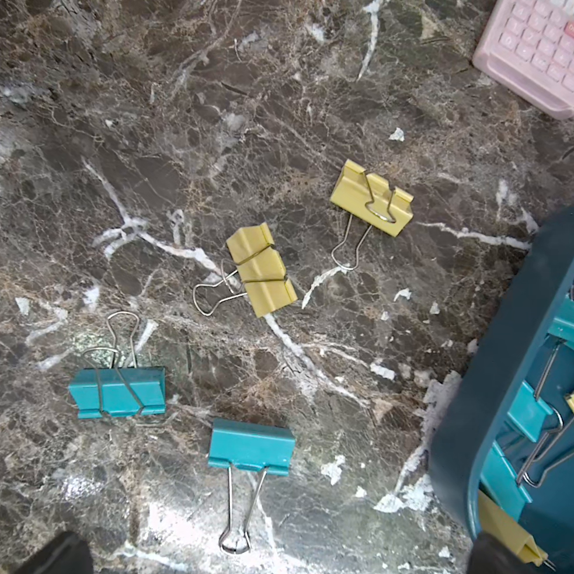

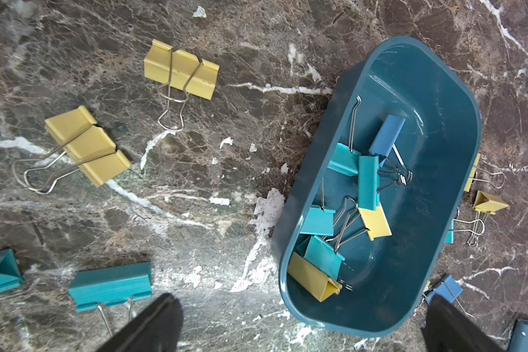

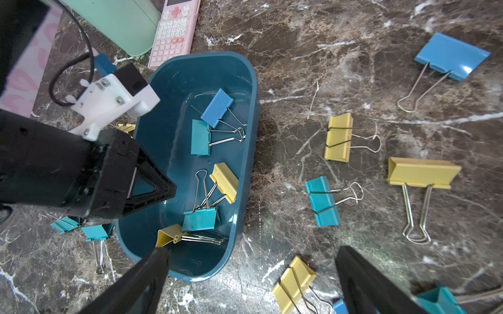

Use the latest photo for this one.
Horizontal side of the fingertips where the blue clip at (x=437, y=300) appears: right
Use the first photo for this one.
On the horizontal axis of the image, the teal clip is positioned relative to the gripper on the left.
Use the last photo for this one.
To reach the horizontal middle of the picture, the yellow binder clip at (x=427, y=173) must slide left.
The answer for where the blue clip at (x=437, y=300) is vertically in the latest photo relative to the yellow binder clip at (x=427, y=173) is down.
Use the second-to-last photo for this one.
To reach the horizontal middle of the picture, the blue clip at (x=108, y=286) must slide right.
